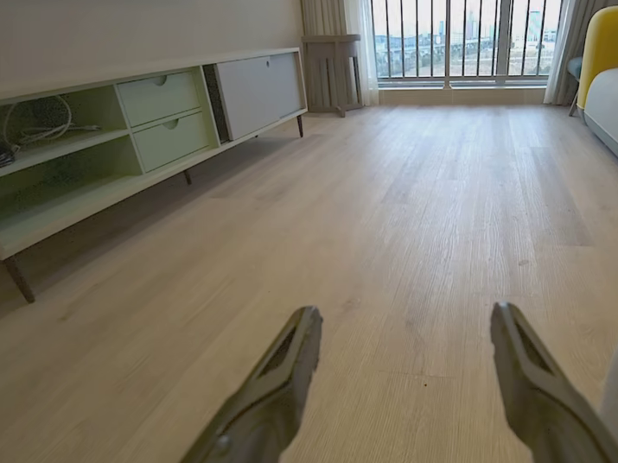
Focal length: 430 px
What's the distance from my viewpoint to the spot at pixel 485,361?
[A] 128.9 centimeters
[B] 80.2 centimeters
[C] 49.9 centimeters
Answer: [B]
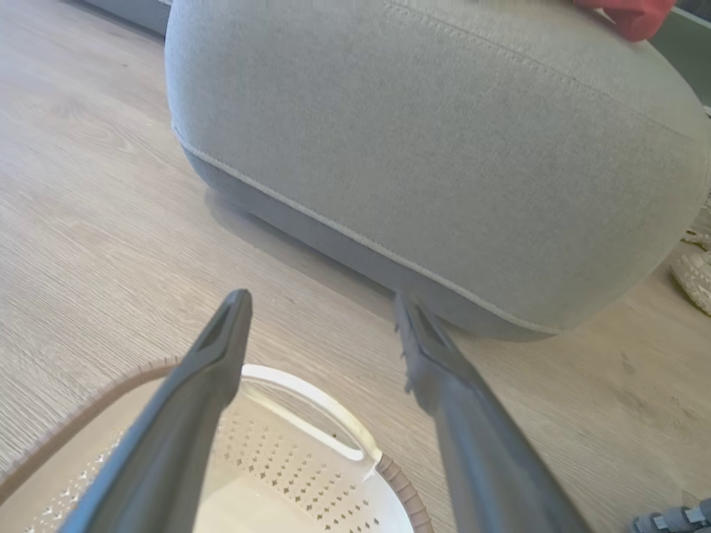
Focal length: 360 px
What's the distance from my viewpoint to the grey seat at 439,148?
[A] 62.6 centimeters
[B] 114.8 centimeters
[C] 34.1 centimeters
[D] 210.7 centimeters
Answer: [C]
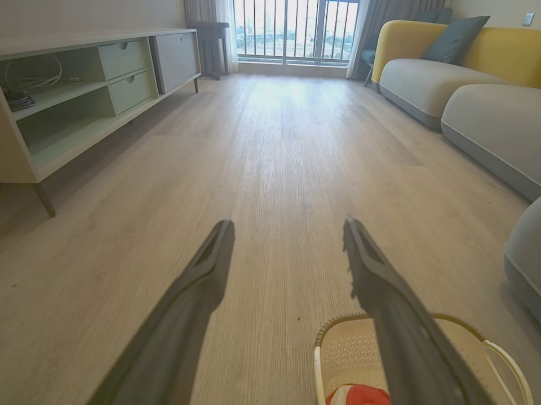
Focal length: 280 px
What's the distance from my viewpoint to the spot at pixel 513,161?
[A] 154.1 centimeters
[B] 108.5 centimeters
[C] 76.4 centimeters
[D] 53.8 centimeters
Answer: [B]
